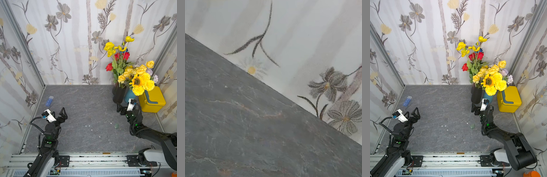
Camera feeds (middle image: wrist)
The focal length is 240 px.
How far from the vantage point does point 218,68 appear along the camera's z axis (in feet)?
1.713

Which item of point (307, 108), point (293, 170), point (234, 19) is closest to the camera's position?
point (293, 170)

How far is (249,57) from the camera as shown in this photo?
59.1 cm

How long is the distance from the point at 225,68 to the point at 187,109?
0.169 metres

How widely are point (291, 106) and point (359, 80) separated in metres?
0.185

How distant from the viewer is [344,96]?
24.55 inches

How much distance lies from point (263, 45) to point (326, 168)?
289mm

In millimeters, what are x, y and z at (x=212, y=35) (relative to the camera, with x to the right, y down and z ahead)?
(-146, -121, 575)

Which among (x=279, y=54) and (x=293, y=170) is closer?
(x=293, y=170)

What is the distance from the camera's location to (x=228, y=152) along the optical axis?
37.7 centimetres

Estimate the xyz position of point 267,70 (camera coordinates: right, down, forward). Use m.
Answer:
(-0.012, -0.044, 0.602)

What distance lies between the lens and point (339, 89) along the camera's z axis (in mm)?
615

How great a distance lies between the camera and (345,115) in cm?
64.5

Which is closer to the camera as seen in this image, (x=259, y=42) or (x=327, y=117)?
(x=259, y=42)

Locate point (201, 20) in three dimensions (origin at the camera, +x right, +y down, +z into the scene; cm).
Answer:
(-16.8, -15.2, 56.2)

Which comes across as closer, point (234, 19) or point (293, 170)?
point (293, 170)

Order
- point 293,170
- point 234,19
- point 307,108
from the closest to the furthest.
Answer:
1. point 293,170
2. point 234,19
3. point 307,108

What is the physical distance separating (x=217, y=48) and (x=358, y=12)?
13.48 inches

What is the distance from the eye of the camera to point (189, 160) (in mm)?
330

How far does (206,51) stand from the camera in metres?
0.540

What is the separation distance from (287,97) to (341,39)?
193mm

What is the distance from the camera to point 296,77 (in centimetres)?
60.6

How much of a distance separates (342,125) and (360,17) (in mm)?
274
